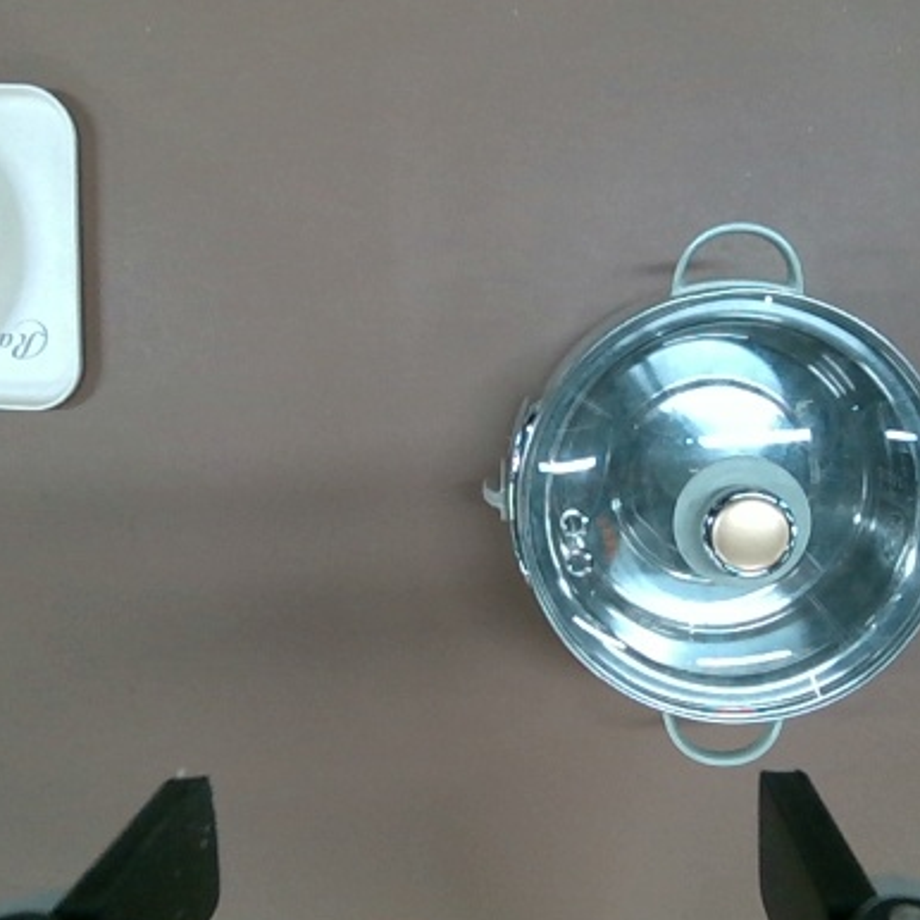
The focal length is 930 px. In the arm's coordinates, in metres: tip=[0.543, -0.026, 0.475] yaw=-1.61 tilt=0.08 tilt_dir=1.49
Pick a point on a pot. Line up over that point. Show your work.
Pot: at (725, 492)
Where the gripper would land: (575, 480)
Offset right in the picture ≈ 0.079 m
Offset up in the picture ≈ 0.005 m
Picture right, in the arm's axes = (cos(yaw), sin(yaw)) = (cos(-1.61), sin(-1.61)) = (-0.039, -0.999)
Picture up, in the arm's axes = (-sin(yaw), cos(yaw)) = (0.999, -0.039)
Move = offset right × picture right + offset up × picture up = 0.079 × (-0.039, -0.999) + 0.005 × (0.999, -0.039) = (0.002, -0.079) m
Target = tip + move = (0.543, -0.026) + (0.002, -0.079) = (0.545, -0.105) m
Length of the move = √(0.002² + (-0.079)²) = 0.079 m
Lined up before moving (within 0.02 m)? 0.079 ≥ 0.02, so no
